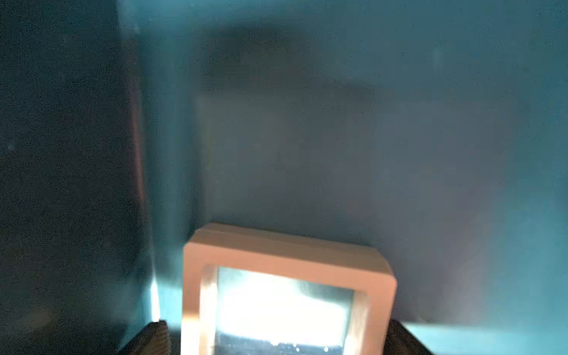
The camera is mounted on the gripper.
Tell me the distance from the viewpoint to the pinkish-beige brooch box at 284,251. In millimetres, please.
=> 87 millimetres.
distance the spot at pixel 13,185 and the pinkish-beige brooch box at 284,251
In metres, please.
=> 0.07 metres.
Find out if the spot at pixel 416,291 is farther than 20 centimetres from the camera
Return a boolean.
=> False
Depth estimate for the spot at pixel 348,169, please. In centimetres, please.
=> 10 centimetres.
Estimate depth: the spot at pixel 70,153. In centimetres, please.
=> 7 centimetres.
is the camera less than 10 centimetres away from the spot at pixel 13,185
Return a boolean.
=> True
